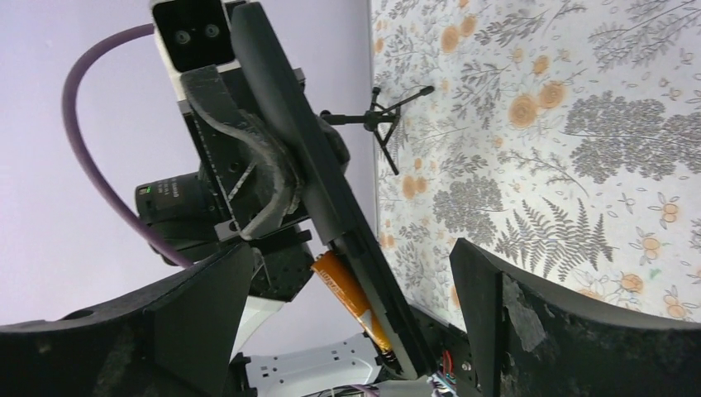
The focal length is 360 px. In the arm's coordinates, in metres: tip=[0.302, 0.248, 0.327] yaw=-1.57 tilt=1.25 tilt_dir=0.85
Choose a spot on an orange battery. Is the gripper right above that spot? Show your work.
Orange battery: at (341, 283)
Where the gripper would land: right of the picture
Gap right in the picture ≈ 0.014 m (measured parallel to the ground, though from here the point appears left of the landing spot)
Gap up in the picture ≈ -0.009 m
Picture right, in the arm's axes = (cos(yaw), sin(yaw)) = (cos(-1.57), sin(-1.57)) = (0.001, -1.000)
Picture up, in the arm's axes = (-sin(yaw), cos(yaw)) = (1.000, 0.001)
Move = gap right × picture right + gap up × picture up = 0.014 × (0.001, -1.000) + (-0.009) × (1.000, 0.001) = (-0.009, -0.014) m
Goal = tip + move = (0.302, 0.248) + (-0.009, -0.014) = (0.293, 0.234) m
Distance to move = √((-0.009)² + (-0.014)²) = 0.017 m
Lined up (within 0.02 m)? 0.017 < 0.02, so yes
